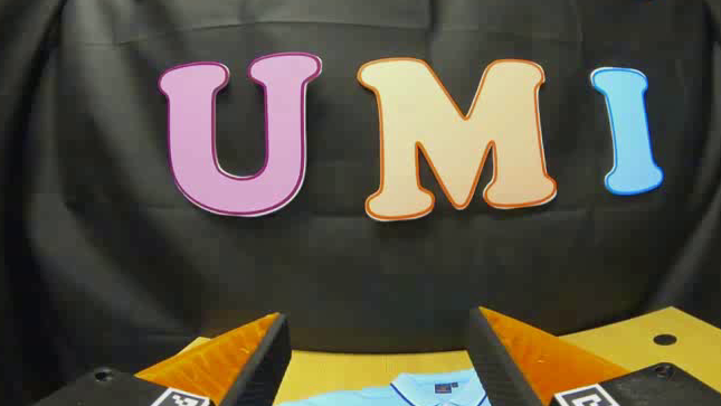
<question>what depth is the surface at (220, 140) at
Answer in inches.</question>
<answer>22.8</answer>
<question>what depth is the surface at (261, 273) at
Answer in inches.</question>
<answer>23.8</answer>
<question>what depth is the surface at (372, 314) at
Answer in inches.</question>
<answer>23.9</answer>
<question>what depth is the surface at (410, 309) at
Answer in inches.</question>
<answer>23.7</answer>
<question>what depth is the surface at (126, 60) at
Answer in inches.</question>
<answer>22.6</answer>
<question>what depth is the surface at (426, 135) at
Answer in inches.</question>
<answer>22.1</answer>
